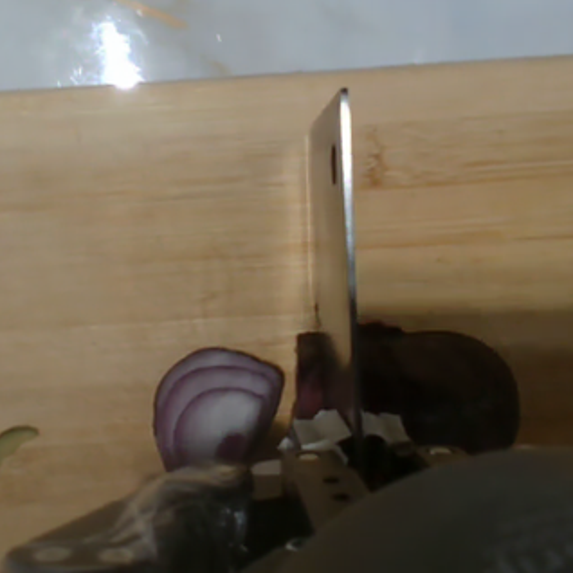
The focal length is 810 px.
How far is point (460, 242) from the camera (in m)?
0.267
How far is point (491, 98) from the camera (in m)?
0.264
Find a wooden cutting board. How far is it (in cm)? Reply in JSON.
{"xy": [26, 240], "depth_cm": 26.9}
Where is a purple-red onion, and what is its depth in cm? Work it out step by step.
Pixel: (218, 391)
Opposite edges: (155, 409), (276, 409)
Span in the image = 276 - 155 = 121 px
True span ≈ 3.9 cm
Distance = focal length × true span / span in the image = 810 × 3.9 / 121 = 26.1 cm
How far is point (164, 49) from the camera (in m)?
0.283
